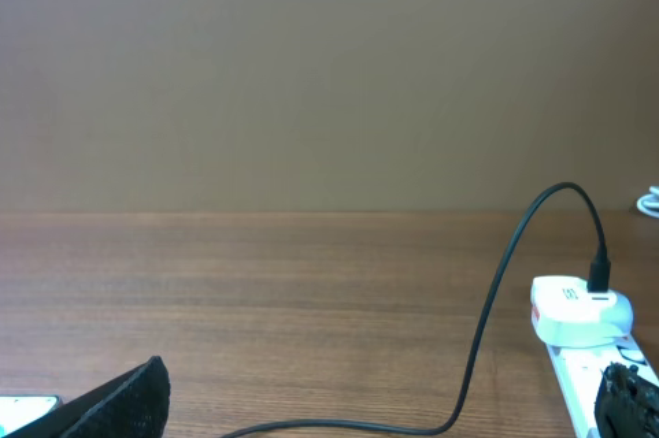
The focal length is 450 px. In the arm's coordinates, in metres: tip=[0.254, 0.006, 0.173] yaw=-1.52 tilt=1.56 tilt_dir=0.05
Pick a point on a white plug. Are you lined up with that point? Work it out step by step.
White plug: pixel (581, 319)
Going straight down, the gripper lands: below the picture
Gap right in the picture ~ 0.138 m
Gap up in the picture ~ 0.188 m
Picture right, in the arm's axes = (cos(yaw), sin(yaw)) = (cos(-1.52), sin(-1.52)) = (0.051, -0.999)
Picture up, in the arm's axes = (-sin(yaw), cos(yaw)) = (0.999, 0.051)
Move = gap right * picture right + gap up * picture up = 0.138 * (0.051, -0.999) + 0.188 * (0.999, 0.051) = (0.195, -0.128) m
Goal = tip + move = (0.254, 0.006) + (0.195, -0.128) = (0.449, -0.122) m
Length of the move = sqrt(0.195**2 + (-0.128)**2) = 0.233 m
Lined up (within 0.02 m)? 0.233 >= 0.02, so no
